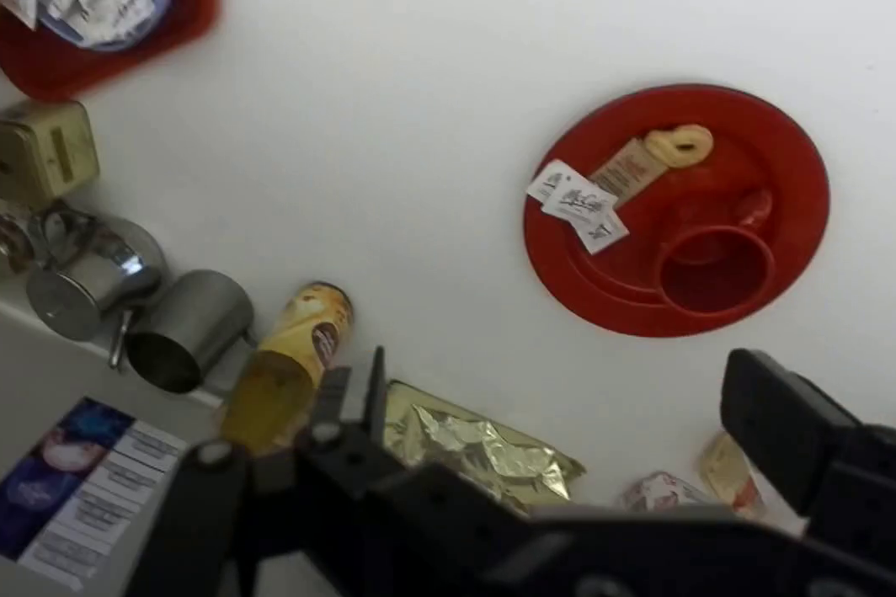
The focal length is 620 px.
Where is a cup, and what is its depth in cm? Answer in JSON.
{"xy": [708, 289], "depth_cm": 59.1}
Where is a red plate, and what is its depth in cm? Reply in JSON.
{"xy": [765, 157], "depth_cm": 52.3}
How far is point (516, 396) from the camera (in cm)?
75.4
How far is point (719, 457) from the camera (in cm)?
71.4
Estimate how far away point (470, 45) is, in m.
0.542
